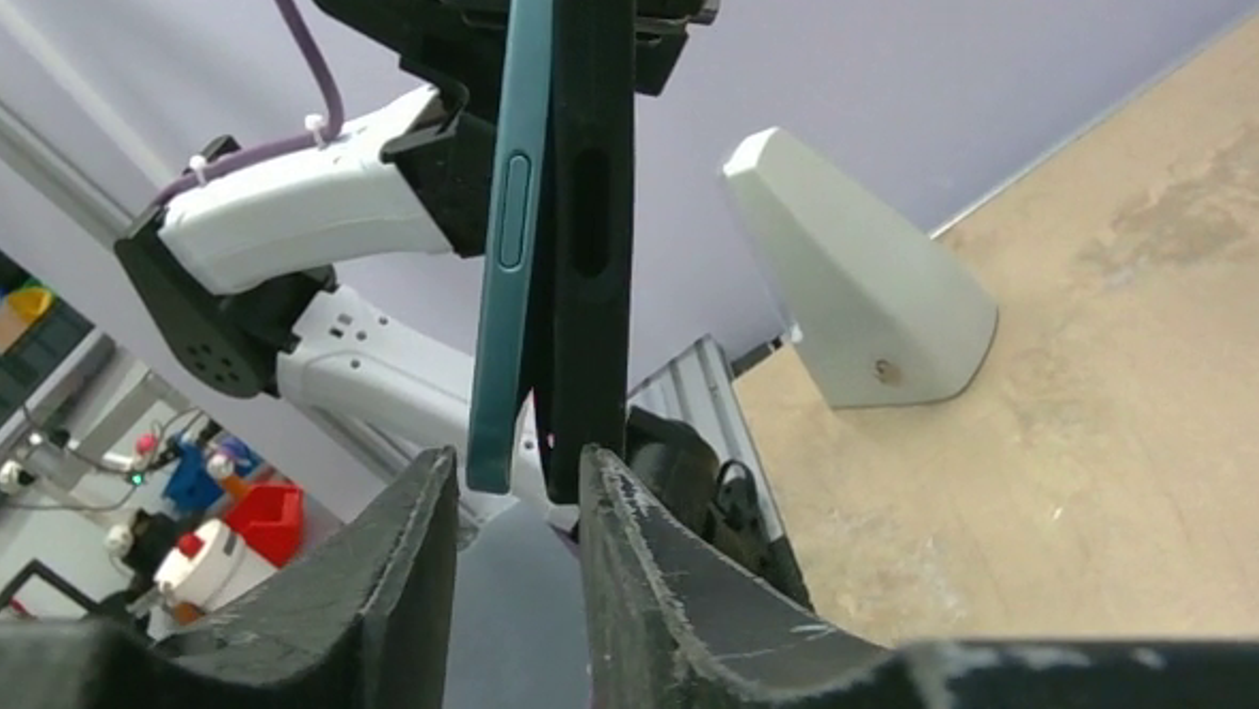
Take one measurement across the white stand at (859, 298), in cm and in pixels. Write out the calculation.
True size ≈ 20.8 cm
Edge pixels: (726, 165), (955, 394)
Size in the image = √((955 - 726)² + (394 - 165)²) = 324 px
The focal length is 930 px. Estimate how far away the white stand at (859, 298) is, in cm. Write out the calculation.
Distance = focal length · true size / size in the image = 930 · 20.8 / 324 = 59.7 cm
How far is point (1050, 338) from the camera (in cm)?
56.8
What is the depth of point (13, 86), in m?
0.862
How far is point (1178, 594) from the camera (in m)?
0.413
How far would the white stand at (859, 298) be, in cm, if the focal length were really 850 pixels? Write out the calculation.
Distance = focal length · true size / size in the image = 850 · 20.8 / 324 = 54.6 cm
